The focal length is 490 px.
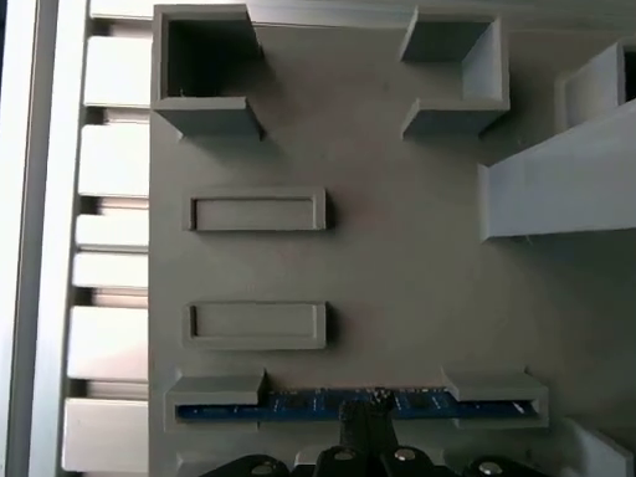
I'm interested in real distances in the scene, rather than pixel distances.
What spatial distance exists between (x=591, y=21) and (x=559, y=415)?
176mm

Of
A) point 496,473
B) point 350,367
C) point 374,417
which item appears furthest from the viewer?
point 350,367

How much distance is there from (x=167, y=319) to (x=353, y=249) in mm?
84

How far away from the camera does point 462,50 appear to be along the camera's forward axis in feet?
0.646

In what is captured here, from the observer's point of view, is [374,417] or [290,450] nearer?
[374,417]

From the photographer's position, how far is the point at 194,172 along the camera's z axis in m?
0.210

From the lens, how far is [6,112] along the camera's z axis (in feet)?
0.711

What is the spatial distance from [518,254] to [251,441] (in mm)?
138

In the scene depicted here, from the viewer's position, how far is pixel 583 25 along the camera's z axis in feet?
0.706

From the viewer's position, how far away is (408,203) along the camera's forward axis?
0.209 metres

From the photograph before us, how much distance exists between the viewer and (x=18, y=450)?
8.51 inches

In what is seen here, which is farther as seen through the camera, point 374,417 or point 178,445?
point 178,445

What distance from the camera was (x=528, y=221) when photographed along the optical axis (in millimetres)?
164

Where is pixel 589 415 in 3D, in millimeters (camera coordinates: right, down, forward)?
(117, 76, 208)

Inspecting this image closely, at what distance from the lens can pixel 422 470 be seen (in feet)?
0.365

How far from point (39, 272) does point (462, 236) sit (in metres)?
0.185

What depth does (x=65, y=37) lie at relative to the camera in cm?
21.8

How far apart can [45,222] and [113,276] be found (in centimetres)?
3.8

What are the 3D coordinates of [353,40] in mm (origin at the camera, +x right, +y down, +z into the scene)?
(15, -86, 211)

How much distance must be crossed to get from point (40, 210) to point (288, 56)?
0.420ft

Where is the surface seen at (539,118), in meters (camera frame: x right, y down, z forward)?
(0.097, -0.052, 0.210)

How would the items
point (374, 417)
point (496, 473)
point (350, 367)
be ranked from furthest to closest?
point (350, 367), point (374, 417), point (496, 473)

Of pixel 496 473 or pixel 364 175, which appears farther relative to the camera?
pixel 364 175
